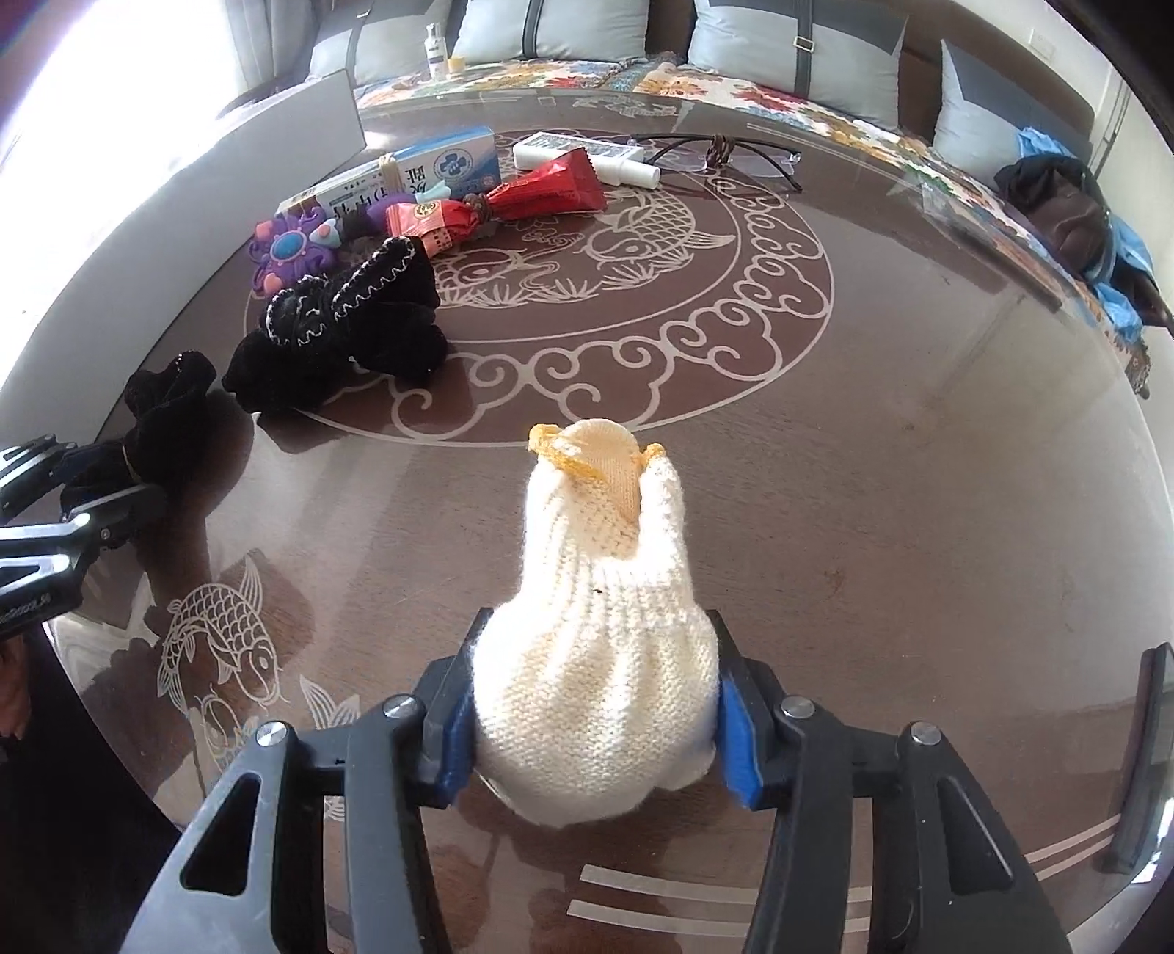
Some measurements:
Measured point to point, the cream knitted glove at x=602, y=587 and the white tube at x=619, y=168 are 261 millimetres apart.
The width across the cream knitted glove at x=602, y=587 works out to 51 millimetres.
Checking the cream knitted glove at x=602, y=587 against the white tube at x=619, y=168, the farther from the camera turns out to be the white tube.
